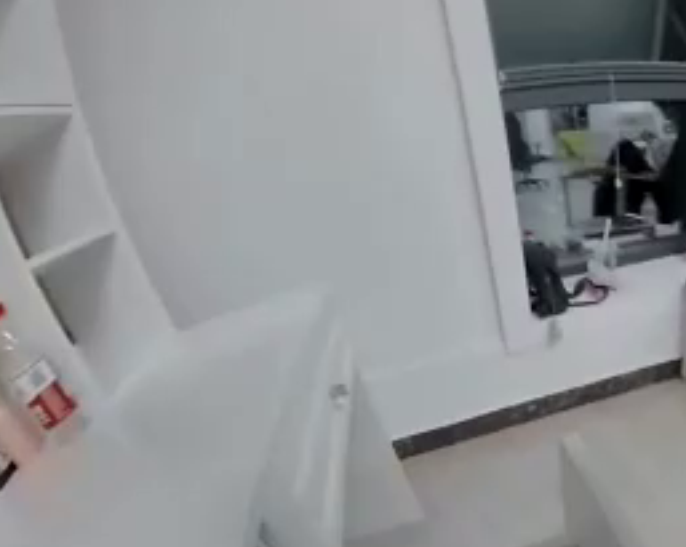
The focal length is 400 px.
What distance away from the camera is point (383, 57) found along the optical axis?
3.518 ft

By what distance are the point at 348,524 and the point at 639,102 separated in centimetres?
182.2

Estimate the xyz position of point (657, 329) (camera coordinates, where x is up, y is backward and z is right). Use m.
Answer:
(-0.137, -1.170, 1.121)

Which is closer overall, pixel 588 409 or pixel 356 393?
pixel 356 393

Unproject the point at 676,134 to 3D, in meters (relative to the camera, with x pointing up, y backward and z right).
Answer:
(0.679, -1.317, 1.251)

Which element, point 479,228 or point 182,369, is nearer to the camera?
point 182,369

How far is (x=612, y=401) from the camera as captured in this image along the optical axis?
121.6 cm

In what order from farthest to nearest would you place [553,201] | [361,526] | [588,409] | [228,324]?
[553,201]
[588,409]
[361,526]
[228,324]

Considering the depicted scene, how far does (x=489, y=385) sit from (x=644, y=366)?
639 millimetres

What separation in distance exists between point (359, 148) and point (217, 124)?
0.370 meters

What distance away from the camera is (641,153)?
4.449ft

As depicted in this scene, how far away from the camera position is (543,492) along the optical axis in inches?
38.41

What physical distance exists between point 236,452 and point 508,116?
4.537ft

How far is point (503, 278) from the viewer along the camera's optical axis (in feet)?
3.857

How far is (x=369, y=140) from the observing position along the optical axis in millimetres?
1122

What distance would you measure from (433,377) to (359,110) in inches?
31.86

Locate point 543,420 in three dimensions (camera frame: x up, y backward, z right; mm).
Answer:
(-515, -1272, 711)

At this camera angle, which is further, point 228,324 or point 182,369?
point 228,324

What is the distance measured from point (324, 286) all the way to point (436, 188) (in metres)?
0.474

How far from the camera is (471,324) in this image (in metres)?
1.223

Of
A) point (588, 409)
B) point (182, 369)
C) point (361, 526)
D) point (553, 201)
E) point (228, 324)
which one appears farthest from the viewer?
point (553, 201)

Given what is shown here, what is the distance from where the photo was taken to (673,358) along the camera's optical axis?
118.8 centimetres

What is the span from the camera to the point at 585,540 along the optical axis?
0.748 ft
